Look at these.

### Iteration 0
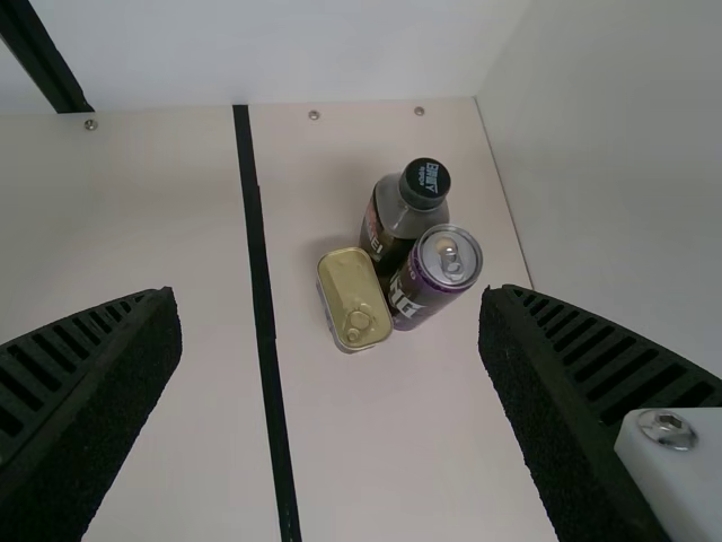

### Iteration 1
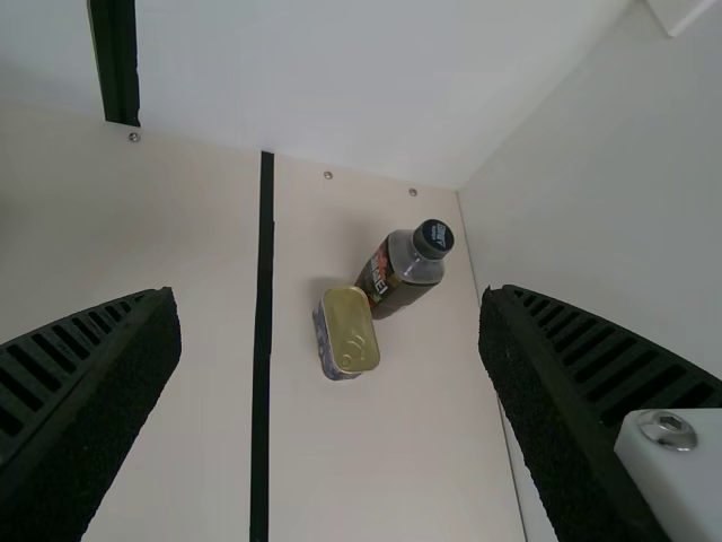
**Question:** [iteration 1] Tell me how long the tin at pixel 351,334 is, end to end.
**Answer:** It measures roughly 0.103m.

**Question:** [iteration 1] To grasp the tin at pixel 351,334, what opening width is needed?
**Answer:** Looks like 0.064m.

